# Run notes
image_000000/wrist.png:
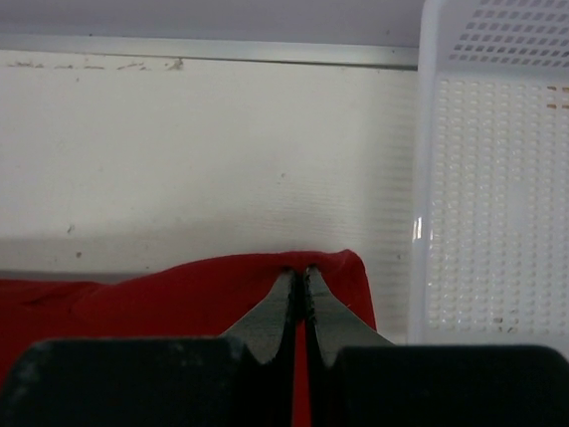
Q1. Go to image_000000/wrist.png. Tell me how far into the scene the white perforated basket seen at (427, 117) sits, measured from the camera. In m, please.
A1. ~0.289 m

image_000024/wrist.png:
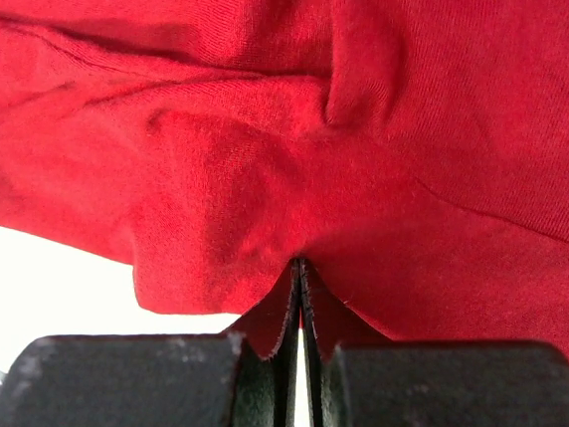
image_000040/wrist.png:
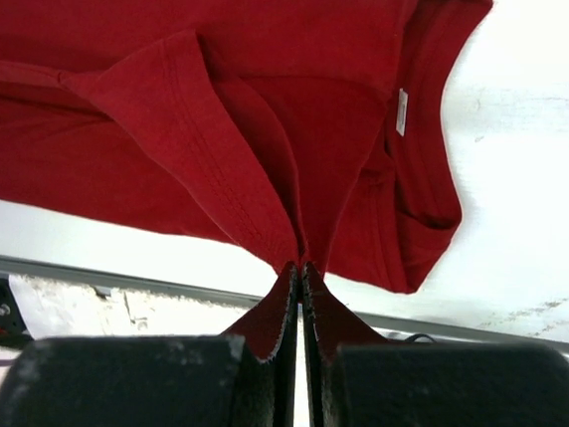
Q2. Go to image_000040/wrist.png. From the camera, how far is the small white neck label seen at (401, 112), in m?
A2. ~0.252 m

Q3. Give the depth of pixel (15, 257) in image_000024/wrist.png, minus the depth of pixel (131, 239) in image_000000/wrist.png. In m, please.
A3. -0.155 m

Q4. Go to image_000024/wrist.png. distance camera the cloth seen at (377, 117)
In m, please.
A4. ~0.104 m

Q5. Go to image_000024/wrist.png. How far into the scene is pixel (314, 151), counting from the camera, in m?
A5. ~0.120 m

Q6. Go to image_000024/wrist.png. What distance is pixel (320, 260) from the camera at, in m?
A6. ~0.136 m

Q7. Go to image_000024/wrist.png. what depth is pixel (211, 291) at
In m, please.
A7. ~0.154 m

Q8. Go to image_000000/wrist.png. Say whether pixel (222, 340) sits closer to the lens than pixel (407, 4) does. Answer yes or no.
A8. Yes

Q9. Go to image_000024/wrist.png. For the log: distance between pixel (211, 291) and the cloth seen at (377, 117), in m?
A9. ~0.092 m

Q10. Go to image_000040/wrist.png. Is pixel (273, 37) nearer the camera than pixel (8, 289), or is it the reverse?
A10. Pixel (273, 37)

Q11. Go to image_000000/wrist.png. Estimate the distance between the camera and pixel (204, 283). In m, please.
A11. ~0.327 m

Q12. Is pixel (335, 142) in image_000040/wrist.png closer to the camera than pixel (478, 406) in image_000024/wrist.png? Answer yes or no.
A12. No

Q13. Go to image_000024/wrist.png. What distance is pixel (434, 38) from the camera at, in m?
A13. ~0.092 m

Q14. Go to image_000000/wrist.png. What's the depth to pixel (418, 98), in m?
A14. ~0.293 m

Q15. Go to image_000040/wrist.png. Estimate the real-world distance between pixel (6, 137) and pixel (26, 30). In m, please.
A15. ~0.117 m

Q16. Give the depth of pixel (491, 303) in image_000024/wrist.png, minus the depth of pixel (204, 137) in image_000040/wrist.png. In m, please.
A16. -0.117 m

